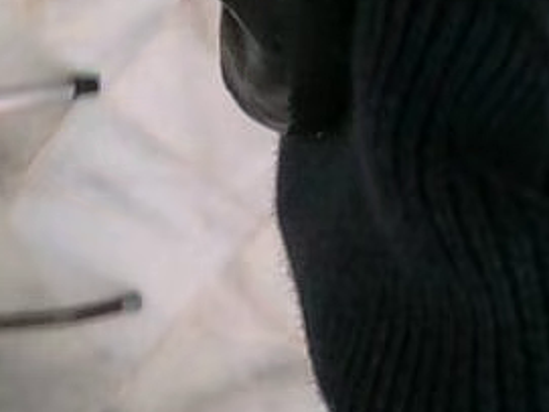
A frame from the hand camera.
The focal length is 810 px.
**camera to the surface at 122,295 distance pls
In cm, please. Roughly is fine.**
107 cm

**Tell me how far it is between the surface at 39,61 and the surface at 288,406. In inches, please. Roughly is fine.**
21 in

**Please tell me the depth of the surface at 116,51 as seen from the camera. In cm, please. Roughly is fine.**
95 cm

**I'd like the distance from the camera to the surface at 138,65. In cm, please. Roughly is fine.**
95 cm

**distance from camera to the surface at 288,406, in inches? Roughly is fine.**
42 in

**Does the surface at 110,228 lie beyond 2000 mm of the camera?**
no

